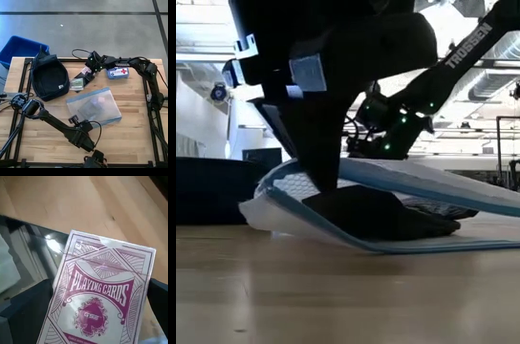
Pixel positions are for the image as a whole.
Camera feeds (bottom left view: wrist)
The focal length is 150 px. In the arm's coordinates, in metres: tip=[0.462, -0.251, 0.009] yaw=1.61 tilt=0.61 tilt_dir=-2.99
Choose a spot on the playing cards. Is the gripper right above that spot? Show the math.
Playing cards: pixel (98, 290)
Spot straight below the gripper: (99, 286)
Error right in the image ≈ -0.001 m
Error up in the image ≈ -0.003 m
Image right, in the arm's axes = (cos(yaw), sin(yaw)) = (cos(1.61), sin(1.61)) = (-0.039, 0.999)
Image up, in the arm's axes = (-sin(yaw), cos(yaw)) = (-0.999, -0.039)
Move = error right × image right + error up × image up = -0.001 × (-0.039, 0.999) + (-0.003) × (-0.999, -0.039) = (0.003, -0.001) m
Target = tip + move = (0.462, -0.251) + (0.003, -0.001) = (0.465, -0.252) m
Distance to move = √(0.003² + (-0.001)²) = 0.003 m
Lined up (within 0.02 m)? 0.003 < 0.02, so yes
